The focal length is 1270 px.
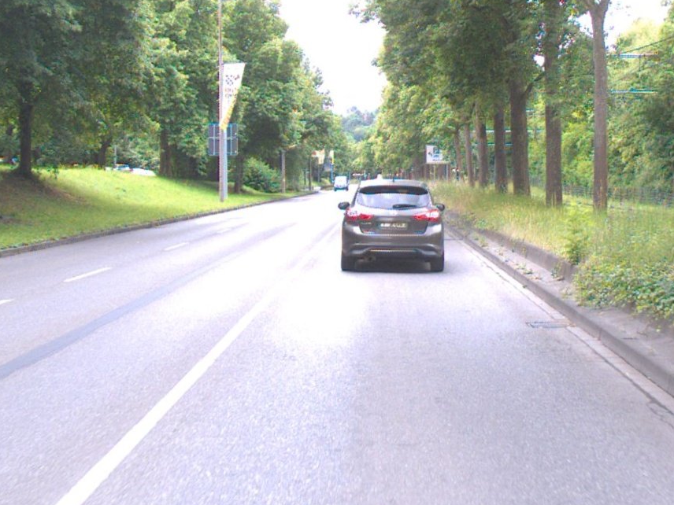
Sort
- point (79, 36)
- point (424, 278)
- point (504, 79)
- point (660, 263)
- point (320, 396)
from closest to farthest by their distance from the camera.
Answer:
point (320, 396), point (660, 263), point (424, 278), point (79, 36), point (504, 79)

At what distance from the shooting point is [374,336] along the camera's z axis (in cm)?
1256

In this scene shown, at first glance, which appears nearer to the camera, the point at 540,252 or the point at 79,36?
the point at 540,252

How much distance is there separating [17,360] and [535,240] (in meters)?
13.6

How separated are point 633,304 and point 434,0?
21.9 metres

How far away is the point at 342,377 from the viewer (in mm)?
10054

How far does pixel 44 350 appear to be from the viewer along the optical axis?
11.4 meters

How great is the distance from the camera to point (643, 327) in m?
12.0

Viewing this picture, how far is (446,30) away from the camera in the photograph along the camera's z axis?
124ft

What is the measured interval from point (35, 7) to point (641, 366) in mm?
25538

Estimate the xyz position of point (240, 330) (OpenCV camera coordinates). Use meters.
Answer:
(-0.95, 0.74, 12.79)

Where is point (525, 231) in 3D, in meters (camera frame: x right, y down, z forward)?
(3.67, -0.38, 24.57)

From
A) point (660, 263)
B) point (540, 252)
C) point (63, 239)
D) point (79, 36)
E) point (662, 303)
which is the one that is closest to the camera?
point (662, 303)

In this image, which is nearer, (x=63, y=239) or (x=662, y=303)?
(x=662, y=303)

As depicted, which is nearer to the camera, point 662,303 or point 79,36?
point 662,303

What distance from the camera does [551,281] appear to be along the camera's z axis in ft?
57.5

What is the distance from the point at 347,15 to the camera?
4177cm

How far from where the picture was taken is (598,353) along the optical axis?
11244mm

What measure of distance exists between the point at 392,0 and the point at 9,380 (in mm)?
26419

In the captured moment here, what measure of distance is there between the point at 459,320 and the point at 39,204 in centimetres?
3455

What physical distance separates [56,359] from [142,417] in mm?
2839

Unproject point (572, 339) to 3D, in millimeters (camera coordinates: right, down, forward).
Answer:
(2299, 808, 12355)

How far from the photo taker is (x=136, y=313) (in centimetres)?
1454
